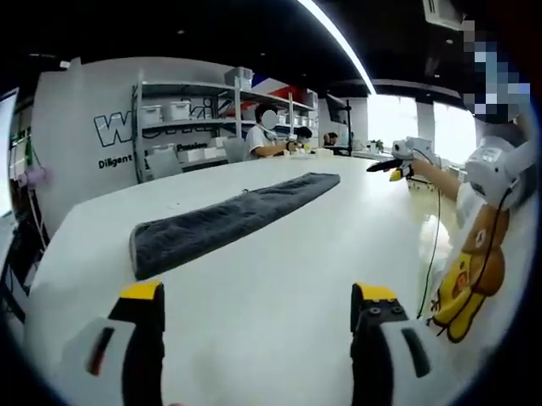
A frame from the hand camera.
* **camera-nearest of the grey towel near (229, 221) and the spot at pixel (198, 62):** the grey towel near (229, 221)
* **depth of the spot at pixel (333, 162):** 1.282 m
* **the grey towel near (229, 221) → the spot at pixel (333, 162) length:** 1.143 m
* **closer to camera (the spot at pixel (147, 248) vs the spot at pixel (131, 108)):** the spot at pixel (147, 248)
